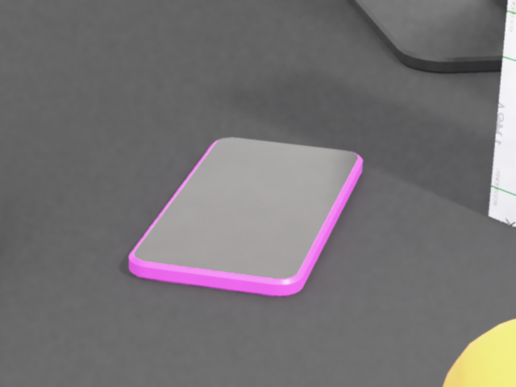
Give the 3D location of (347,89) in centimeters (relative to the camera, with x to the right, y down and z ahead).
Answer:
(5.0, -5.9, 100.0)

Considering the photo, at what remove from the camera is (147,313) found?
0.734 metres

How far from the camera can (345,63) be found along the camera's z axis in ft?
3.419

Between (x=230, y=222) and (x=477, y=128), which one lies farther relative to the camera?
(x=477, y=128)

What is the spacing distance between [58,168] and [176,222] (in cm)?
10.1

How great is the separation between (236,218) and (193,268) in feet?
0.187

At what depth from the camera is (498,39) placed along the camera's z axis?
1.060 meters

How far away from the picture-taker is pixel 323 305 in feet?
2.447

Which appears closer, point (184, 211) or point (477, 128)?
point (184, 211)

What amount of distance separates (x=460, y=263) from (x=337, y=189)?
82mm

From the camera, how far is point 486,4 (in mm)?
1128

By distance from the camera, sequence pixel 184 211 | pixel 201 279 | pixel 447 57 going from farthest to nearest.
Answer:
pixel 447 57, pixel 184 211, pixel 201 279

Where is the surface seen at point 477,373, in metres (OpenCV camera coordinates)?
(0.071, 0.058, 0.571)

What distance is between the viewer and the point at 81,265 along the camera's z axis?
77.5 centimetres

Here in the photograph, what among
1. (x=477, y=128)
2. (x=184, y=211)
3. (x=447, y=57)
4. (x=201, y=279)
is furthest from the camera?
(x=447, y=57)

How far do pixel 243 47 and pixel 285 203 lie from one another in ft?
0.840

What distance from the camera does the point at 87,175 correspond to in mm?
870

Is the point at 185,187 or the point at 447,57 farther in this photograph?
the point at 447,57

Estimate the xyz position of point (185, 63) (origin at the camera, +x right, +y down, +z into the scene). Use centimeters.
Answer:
(-4.2, -7.6, 103.3)

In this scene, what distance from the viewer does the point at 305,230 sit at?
2.616ft

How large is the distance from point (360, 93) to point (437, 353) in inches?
12.14

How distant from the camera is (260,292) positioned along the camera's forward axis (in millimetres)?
751

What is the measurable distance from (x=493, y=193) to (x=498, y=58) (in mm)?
217
